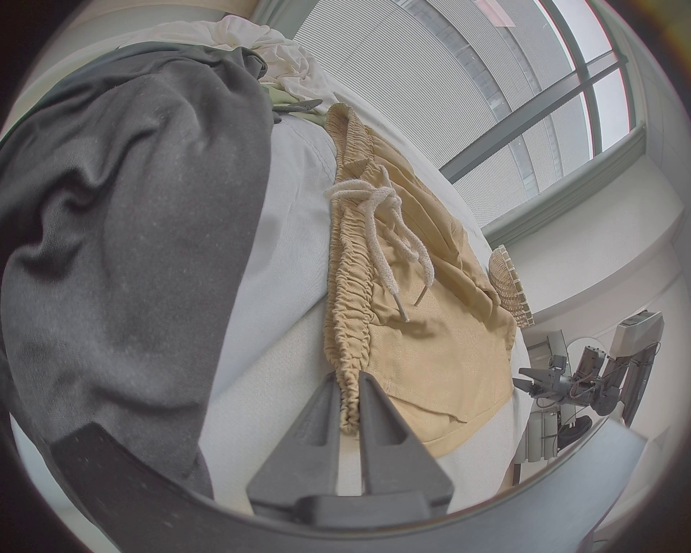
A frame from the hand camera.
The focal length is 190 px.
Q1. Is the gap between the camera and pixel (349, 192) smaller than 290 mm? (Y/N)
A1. Y

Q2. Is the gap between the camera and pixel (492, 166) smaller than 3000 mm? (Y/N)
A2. Y

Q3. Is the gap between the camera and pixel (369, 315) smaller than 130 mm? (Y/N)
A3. Y

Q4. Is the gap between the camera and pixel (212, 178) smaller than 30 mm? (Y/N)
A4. N

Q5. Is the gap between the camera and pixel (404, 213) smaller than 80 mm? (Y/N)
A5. N

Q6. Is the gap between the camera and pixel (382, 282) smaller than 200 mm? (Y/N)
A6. Y

